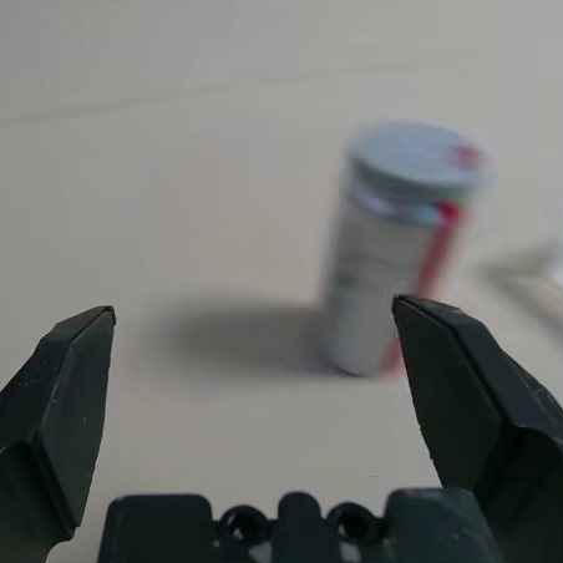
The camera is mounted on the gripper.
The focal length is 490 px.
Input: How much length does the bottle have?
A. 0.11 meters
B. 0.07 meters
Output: A
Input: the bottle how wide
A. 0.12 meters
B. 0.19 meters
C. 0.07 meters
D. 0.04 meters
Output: D
